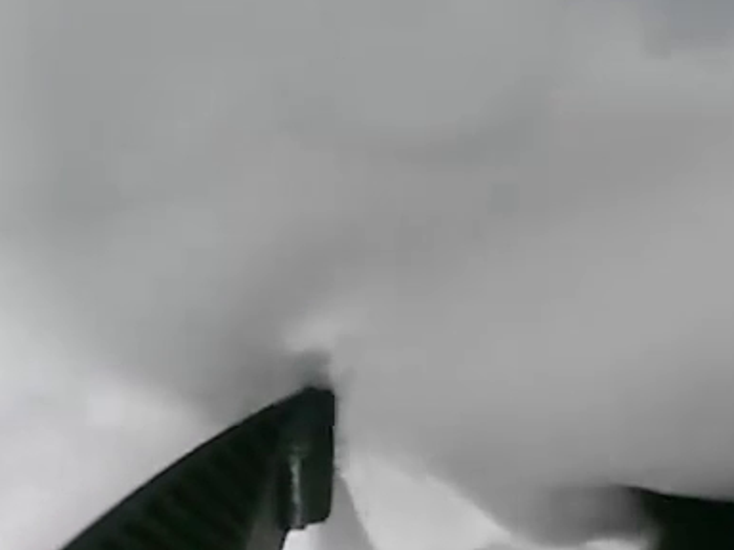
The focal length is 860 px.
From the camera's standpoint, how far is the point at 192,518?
10.1cm

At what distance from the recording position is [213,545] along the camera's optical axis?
9.8 cm

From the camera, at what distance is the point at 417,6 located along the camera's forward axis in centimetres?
9.0

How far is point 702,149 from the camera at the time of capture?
3.85 inches

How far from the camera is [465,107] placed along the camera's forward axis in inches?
3.80

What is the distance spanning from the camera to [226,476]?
10.8 centimetres

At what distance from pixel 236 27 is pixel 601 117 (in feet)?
0.135

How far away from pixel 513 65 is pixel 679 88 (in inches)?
0.71

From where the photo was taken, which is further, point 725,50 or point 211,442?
point 211,442

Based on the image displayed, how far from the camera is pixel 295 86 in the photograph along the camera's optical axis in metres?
0.097

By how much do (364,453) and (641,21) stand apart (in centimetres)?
6.9

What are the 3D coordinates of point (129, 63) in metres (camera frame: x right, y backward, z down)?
(-0.026, -0.096, -0.023)

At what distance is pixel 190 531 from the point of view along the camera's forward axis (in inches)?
3.89

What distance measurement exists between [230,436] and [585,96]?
62mm

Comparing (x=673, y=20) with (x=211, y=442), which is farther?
(x=211, y=442)

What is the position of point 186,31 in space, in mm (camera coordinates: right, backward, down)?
(-19, -93, -26)

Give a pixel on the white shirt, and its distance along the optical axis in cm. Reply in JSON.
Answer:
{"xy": [325, 102], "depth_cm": 9.8}
